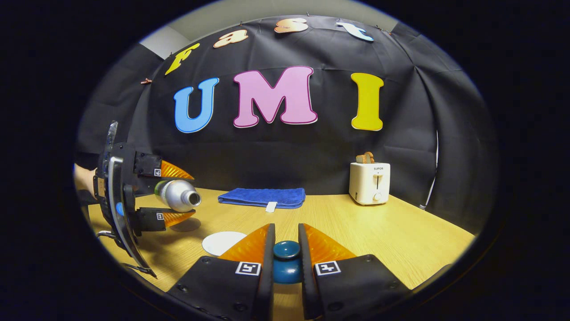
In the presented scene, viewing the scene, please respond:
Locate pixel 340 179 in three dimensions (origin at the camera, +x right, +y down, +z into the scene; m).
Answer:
(0.253, 0.082, 0.622)

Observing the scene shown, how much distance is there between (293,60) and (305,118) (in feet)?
1.12

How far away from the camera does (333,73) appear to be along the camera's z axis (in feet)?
1.60

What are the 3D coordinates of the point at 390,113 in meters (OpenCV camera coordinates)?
(0.483, -0.265, 0.483)

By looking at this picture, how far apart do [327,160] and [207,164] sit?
2.017 ft

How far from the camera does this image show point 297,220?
1.243 feet

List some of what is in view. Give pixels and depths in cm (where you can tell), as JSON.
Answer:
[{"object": "black cloth wall", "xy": [276, 151], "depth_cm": 63.0}, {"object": "folded blue towel", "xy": [262, 197], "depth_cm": 56.3}, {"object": "cream toaster", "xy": [373, 182], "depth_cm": 40.4}, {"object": "pale wooden worktop", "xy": [401, 232]}]

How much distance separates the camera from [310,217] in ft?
1.30

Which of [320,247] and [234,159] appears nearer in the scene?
[320,247]

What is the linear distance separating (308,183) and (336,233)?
380mm

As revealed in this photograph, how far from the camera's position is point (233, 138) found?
2.082 feet

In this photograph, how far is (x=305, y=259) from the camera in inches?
2.88

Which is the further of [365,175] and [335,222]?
[365,175]

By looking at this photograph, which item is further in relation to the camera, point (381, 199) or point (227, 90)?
point (227, 90)

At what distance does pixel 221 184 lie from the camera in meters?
0.71

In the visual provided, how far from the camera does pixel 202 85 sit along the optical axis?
1.806 ft

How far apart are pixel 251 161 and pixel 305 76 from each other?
0.51 metres

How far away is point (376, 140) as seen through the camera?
54.2cm
